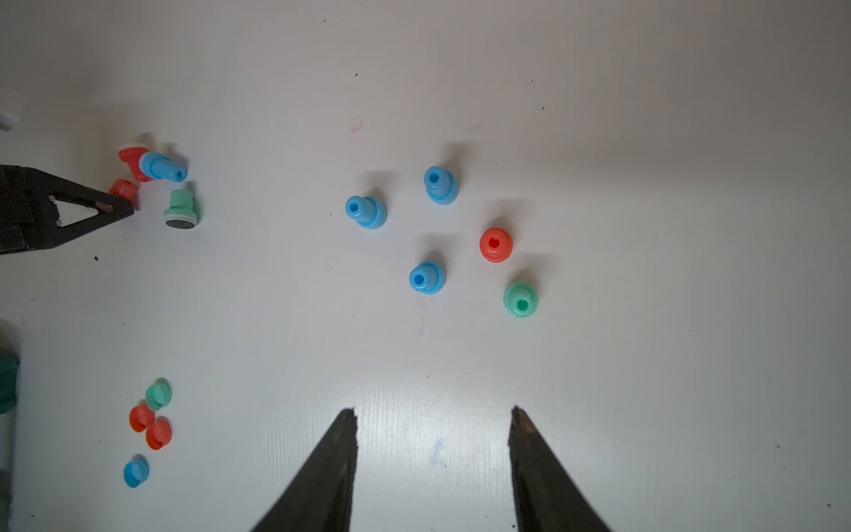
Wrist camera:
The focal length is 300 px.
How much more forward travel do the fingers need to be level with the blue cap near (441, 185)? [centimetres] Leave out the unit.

16.7

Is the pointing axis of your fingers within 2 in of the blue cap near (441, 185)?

Yes

